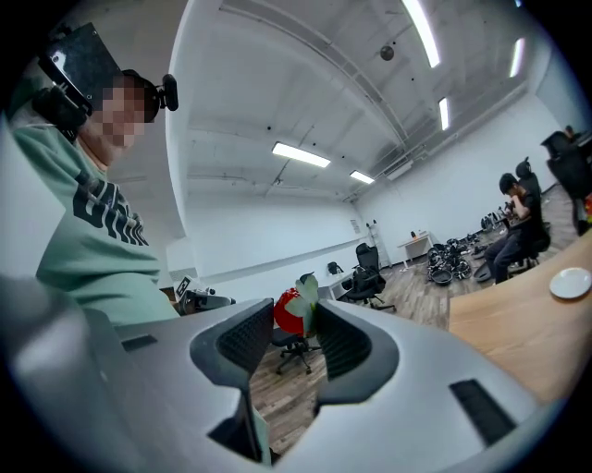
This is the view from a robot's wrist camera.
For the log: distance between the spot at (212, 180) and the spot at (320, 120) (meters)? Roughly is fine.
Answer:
Best guess: 2.28 meters.
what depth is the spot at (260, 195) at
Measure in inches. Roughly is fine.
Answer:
About 124 inches from the camera.
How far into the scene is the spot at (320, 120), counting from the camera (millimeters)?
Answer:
Estimated at 2122 millimeters.
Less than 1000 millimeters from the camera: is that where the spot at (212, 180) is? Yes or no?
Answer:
No
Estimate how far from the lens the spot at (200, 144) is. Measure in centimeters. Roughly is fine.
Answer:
169 centimeters.
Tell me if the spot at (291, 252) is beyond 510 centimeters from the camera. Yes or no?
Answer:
No
